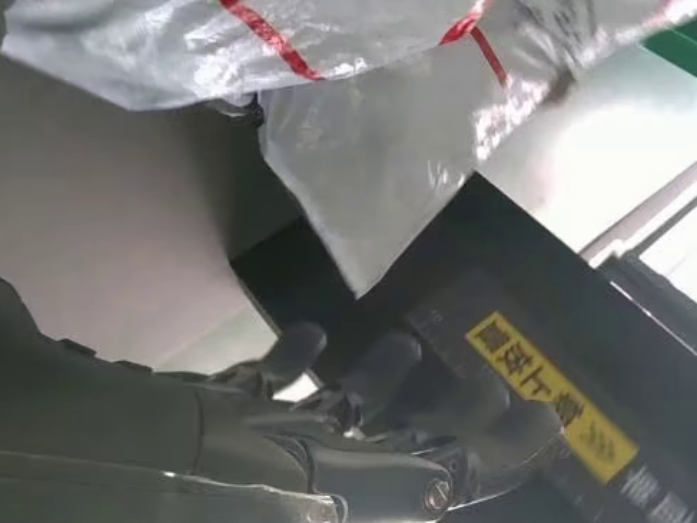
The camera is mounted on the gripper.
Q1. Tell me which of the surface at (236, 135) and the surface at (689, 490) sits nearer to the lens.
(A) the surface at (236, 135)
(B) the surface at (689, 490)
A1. B

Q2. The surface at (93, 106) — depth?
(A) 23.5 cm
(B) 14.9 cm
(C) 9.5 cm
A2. A

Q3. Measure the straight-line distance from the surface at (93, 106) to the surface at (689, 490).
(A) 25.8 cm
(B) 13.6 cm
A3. A

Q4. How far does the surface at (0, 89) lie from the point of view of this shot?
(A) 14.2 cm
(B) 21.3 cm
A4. B

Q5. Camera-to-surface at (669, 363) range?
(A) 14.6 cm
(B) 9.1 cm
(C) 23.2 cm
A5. C

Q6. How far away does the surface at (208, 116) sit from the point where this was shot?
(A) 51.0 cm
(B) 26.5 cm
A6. B

